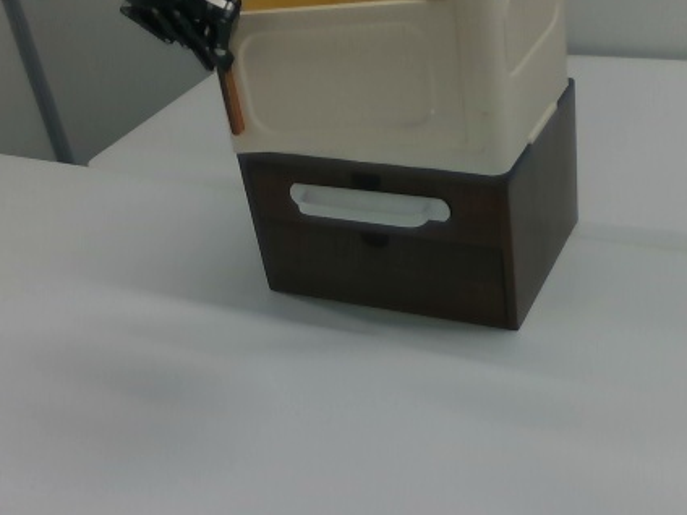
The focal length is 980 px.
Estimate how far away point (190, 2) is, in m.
0.92
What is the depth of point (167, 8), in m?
0.94
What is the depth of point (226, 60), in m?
1.01
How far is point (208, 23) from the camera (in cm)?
96.8
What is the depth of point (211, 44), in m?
0.98
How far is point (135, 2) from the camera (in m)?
0.90
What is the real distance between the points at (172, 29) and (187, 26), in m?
0.02
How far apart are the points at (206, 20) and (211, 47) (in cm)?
2.9
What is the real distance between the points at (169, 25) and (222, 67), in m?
0.08
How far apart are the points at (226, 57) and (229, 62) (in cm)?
0.8
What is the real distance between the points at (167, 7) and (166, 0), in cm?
4.4
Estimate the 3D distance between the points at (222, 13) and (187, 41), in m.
0.08
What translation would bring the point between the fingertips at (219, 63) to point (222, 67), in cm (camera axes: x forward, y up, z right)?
-1.7, -0.7, 0.6
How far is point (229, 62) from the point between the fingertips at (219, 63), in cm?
2.4
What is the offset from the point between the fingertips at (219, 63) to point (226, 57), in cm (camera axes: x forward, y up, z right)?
-2.6, 0.1, 1.1
